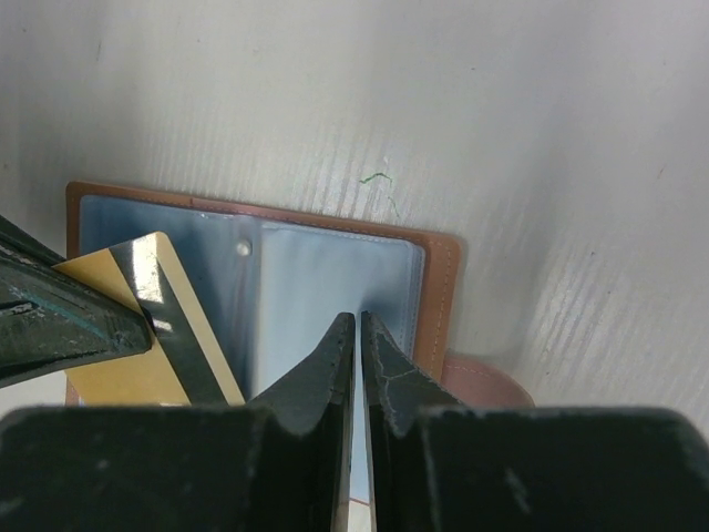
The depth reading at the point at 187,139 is 18.2cm.
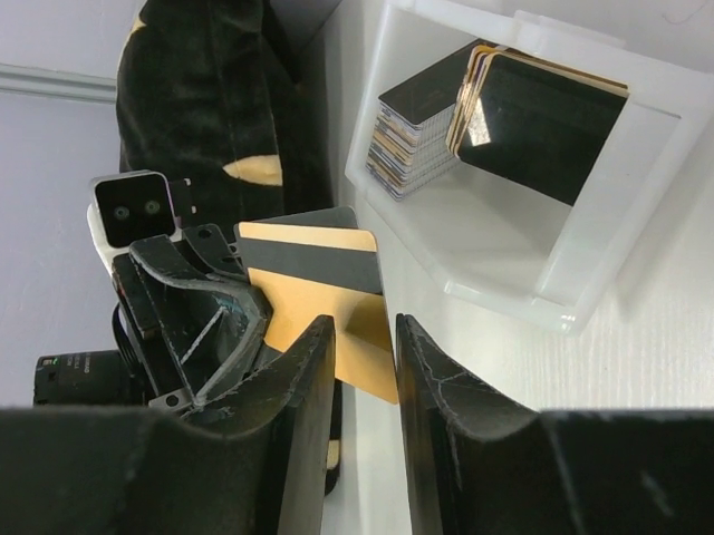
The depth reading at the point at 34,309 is 67.6cm.
